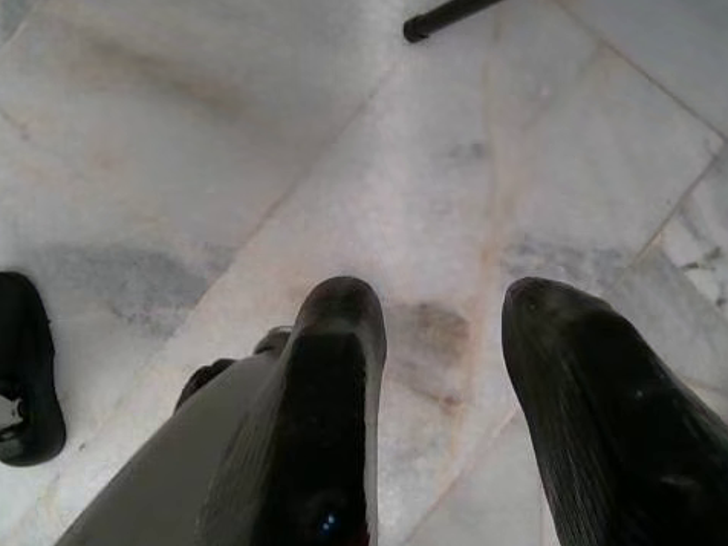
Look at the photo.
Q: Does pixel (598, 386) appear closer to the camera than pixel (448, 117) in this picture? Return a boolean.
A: True
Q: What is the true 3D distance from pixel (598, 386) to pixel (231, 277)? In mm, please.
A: 602 mm.
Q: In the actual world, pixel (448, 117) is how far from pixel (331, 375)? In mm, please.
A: 608 mm.
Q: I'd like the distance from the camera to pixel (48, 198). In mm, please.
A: 646 mm.
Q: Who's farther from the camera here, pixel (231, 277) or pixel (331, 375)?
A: Pixel (231, 277).
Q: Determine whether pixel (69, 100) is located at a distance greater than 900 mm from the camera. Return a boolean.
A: False
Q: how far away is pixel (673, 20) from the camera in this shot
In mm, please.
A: 640 mm.
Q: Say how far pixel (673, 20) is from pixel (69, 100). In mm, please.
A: 643 mm.
